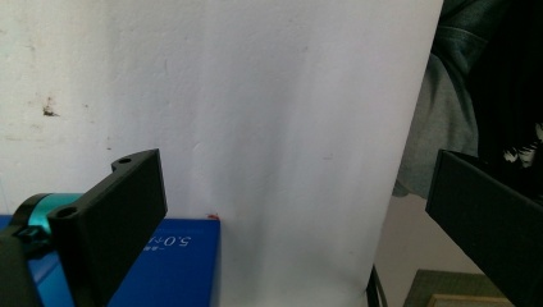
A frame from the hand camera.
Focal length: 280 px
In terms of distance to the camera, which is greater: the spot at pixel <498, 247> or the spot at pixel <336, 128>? The farther one is the spot at pixel <336, 128>.
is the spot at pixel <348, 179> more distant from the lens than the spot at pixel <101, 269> Yes
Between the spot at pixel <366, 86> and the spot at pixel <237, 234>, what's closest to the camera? the spot at pixel <366, 86>
